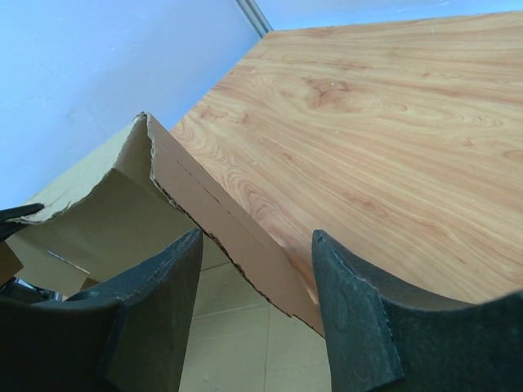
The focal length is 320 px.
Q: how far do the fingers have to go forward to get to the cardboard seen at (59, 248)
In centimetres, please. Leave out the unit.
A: 9.8
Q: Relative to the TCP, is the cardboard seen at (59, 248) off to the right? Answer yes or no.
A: no
